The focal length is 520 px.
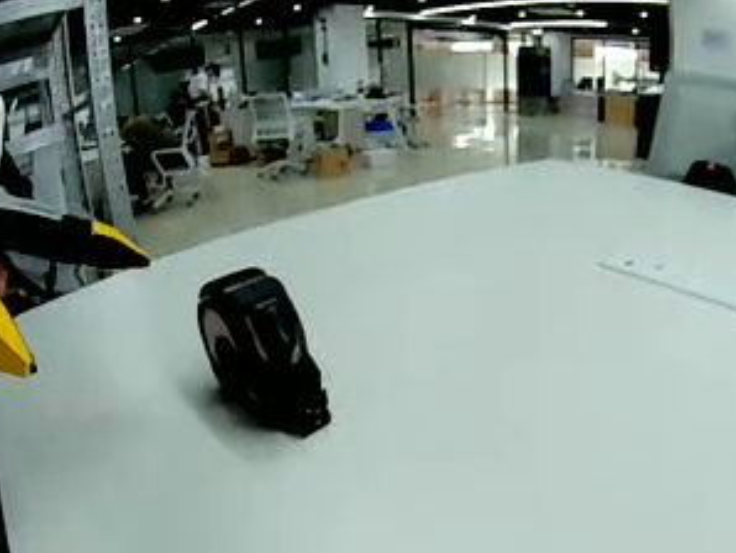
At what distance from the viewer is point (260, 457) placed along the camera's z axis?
10.97 inches

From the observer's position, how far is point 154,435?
0.986 feet

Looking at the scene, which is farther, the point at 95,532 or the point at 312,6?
the point at 312,6

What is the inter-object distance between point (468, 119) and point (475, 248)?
4378 millimetres

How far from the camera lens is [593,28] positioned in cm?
463.9

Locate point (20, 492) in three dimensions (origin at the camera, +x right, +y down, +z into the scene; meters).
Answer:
(-0.225, 0.130, 0.259)

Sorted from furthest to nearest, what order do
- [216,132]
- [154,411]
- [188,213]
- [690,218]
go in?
[216,132]
[188,213]
[690,218]
[154,411]

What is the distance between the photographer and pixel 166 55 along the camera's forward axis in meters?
4.875

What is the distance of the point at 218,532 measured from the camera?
22.7 cm

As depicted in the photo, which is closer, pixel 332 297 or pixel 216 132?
pixel 332 297

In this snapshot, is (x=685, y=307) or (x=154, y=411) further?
(x=685, y=307)

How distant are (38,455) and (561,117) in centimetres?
522.6

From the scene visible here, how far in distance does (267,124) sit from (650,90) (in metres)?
3.678

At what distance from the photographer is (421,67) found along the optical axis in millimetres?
4877

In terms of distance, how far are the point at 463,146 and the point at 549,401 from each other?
4.366 meters

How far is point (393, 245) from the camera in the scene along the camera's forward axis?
0.600 metres

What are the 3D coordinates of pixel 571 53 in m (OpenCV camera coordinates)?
(2.042, -2.356, 4.761)

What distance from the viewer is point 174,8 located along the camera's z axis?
476.1 cm

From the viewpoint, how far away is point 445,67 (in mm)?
4876

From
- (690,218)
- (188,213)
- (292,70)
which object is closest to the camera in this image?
(690,218)

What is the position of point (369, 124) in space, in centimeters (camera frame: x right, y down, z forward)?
(0.0, -134.9, 450.8)

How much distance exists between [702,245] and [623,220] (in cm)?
12.4

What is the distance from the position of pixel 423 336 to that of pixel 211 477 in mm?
197
